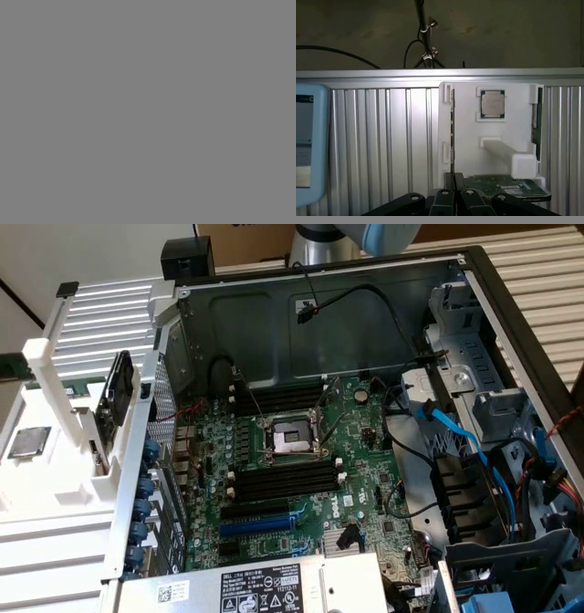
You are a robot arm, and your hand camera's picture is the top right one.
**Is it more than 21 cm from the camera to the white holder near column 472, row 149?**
yes

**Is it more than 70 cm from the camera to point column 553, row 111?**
no

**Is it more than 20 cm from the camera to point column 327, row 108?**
yes

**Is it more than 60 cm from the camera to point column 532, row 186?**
no

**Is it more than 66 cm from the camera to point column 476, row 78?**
no

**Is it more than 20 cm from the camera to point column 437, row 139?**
yes

